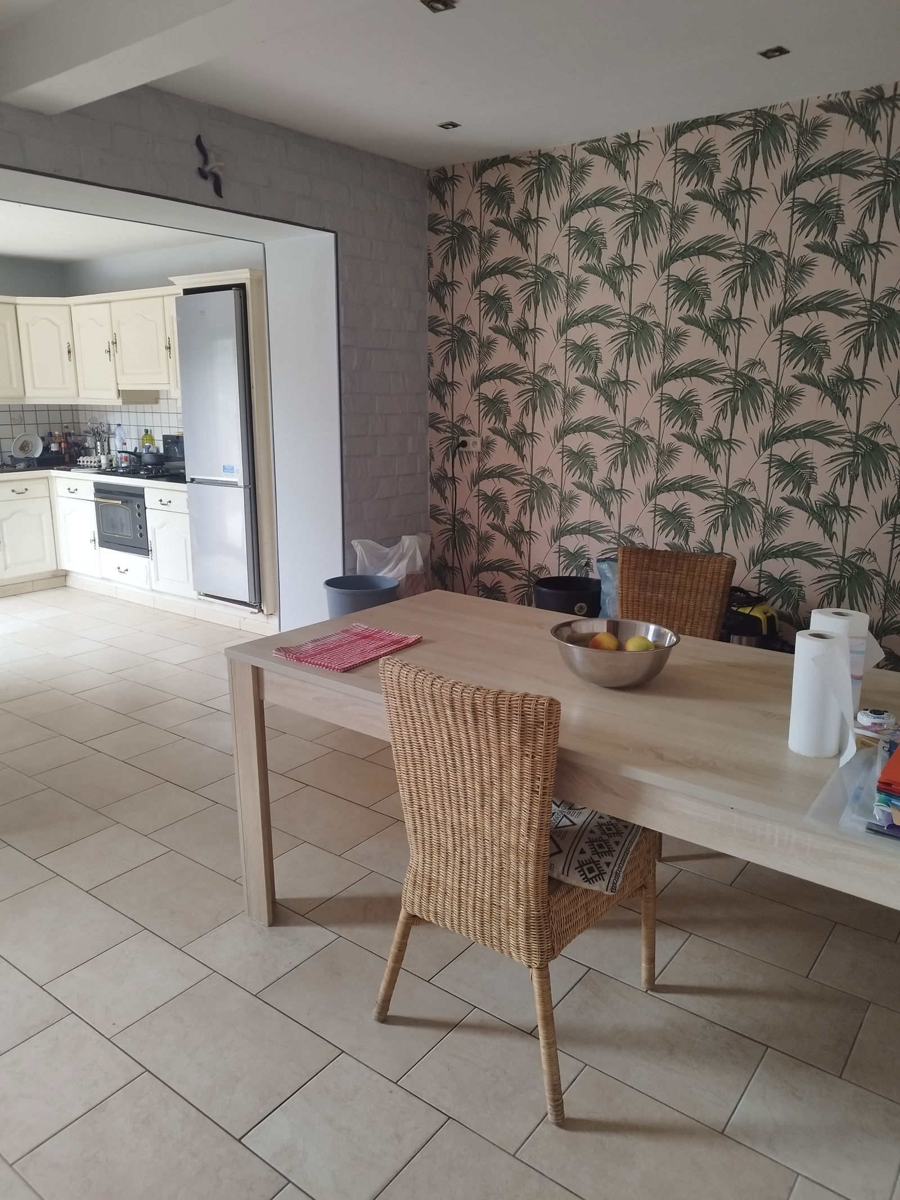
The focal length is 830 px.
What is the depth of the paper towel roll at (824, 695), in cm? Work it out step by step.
Opposite edges: (827, 633), (819, 758)
True span ≈ 23.5 cm
Span in the image = sqrt((827 - 819)^2 + (758 - 633)^2) = 125 px
Depth = focal length * true span / span in the image = 830 * 23.5 / 125 = 156.0 cm
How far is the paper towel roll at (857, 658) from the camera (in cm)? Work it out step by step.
Opposite edges: (810, 617), (859, 707)
True span ≈ 21.3 cm
Span in the image = sqrt((859 - 810)^2 + (707 - 617)^2) = 102 px
Depth = focal length * true span / span in the image = 830 * 21.3 / 102 = 173.3 cm
